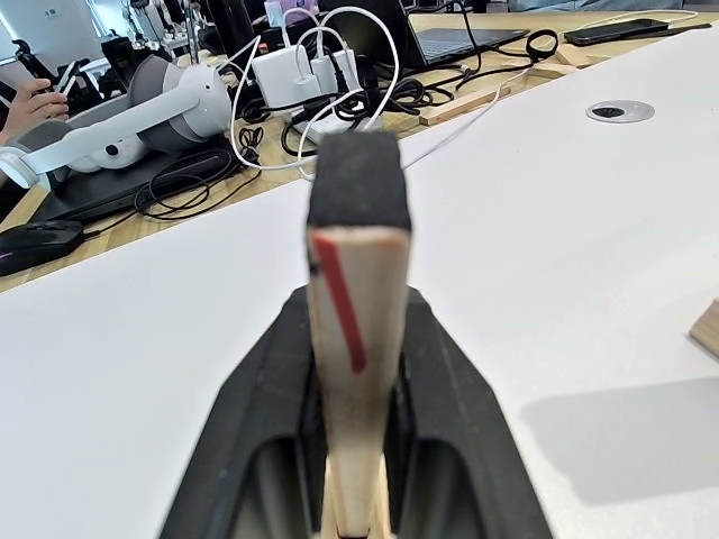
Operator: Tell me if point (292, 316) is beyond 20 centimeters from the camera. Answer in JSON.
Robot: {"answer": false}
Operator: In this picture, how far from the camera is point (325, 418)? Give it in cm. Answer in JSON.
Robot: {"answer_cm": 6.6}
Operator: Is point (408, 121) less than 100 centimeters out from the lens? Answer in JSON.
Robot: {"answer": true}
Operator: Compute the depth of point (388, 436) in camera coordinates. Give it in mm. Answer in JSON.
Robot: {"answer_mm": 66}
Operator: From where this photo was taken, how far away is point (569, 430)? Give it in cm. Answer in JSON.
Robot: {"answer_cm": 14.6}
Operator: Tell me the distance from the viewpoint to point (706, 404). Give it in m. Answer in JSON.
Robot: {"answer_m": 0.142}
